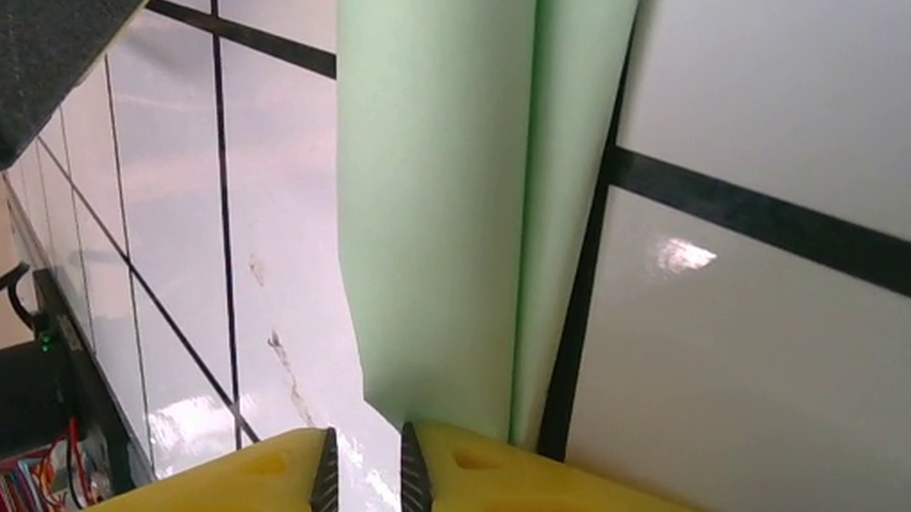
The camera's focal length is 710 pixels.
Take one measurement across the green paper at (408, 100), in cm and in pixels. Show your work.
Real size ≈ 2.2 cm
Opposite edges: (340, 100), (528, 100)
Size in pixels = 528 − 340 = 188 px
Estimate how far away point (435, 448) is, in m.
0.081
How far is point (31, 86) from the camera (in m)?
0.080
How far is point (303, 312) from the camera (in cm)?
13.7
